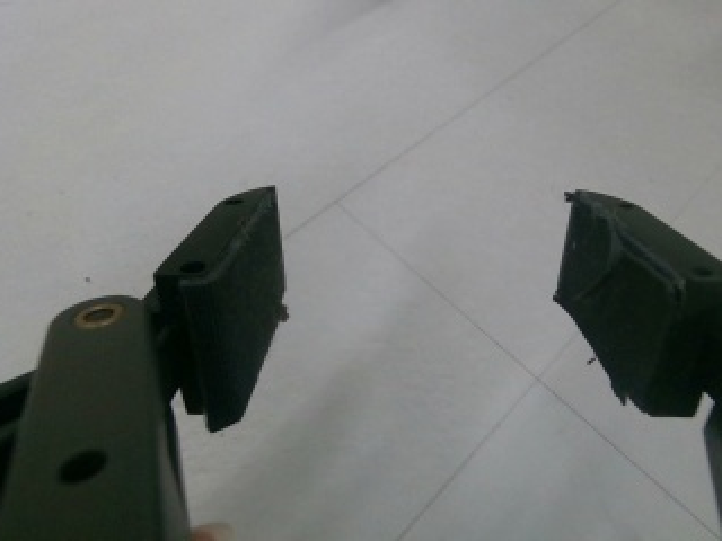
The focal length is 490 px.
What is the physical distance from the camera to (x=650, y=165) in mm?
192

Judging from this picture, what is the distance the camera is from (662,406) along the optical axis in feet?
0.267

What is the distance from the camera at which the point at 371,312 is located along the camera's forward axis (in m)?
0.159

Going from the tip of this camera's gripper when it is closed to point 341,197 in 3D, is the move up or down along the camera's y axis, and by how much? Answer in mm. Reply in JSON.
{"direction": "up", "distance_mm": 23}

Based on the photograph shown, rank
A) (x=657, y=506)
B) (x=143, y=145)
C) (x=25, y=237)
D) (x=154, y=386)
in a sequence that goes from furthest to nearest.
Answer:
1. (x=143, y=145)
2. (x=25, y=237)
3. (x=657, y=506)
4. (x=154, y=386)

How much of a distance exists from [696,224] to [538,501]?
4.80 inches

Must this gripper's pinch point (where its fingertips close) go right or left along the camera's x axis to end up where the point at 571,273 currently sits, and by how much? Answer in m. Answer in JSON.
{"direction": "right", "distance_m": 0.037}

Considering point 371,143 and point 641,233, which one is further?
point 371,143

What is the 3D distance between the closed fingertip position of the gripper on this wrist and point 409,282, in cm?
5.8

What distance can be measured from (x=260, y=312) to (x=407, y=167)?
10.8 centimetres

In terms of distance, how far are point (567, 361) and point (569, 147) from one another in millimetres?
95

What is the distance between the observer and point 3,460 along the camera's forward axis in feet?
0.221

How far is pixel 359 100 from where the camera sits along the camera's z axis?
20.9cm

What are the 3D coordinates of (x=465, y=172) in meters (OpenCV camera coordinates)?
(0.041, -0.038, 0.189)

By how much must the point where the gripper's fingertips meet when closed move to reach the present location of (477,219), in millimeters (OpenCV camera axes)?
(31, -14, 70)

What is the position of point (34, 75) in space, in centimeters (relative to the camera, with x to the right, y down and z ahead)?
(-13.8, -8.3, 21.5)

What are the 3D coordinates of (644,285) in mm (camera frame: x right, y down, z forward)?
(48, 2, 80)

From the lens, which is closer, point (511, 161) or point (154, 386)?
point (154, 386)

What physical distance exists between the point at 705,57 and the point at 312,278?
22.1cm

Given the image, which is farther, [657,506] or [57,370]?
[657,506]

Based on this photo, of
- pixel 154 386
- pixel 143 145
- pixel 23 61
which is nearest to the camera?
pixel 154 386

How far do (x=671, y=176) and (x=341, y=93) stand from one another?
140 mm

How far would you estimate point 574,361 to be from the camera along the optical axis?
150 millimetres

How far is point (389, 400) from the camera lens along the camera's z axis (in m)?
0.144

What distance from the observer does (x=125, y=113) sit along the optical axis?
20.4cm

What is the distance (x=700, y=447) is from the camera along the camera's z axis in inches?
5.38

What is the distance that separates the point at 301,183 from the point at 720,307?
0.143 metres
